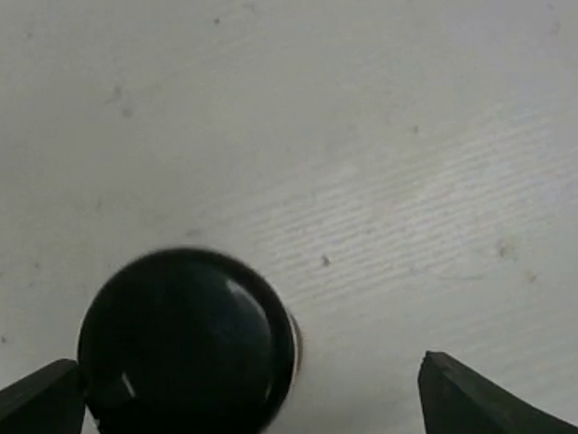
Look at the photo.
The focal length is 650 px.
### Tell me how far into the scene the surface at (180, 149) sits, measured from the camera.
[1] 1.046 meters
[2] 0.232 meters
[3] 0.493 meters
2

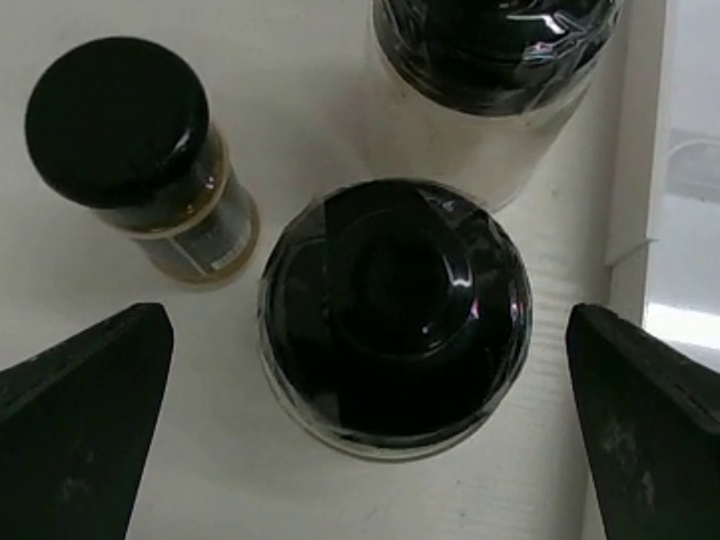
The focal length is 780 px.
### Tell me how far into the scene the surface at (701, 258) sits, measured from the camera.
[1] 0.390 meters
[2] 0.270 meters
2

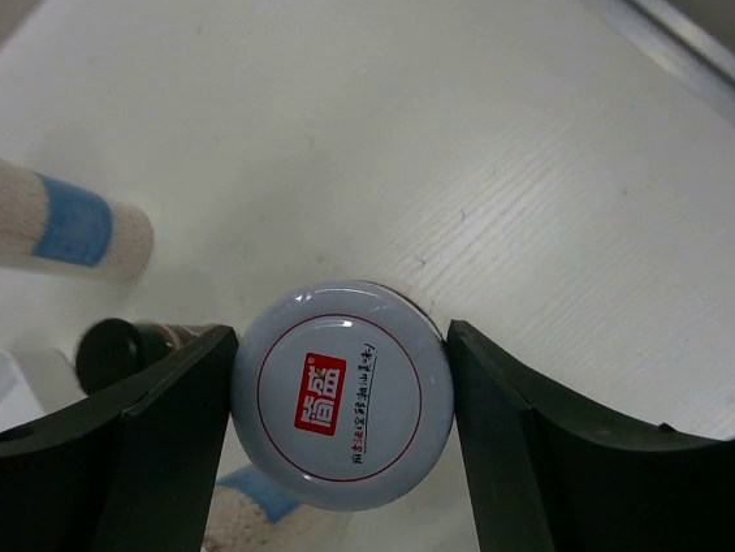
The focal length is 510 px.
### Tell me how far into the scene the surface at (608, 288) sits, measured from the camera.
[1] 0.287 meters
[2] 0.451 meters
1

